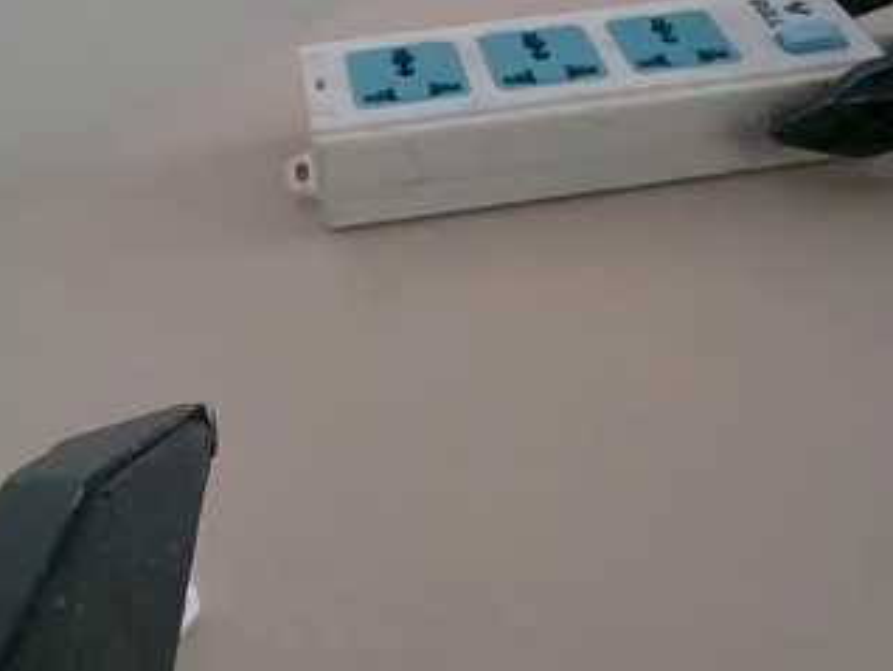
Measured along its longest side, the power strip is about 0.16 m.
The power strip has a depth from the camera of 0.32 m.
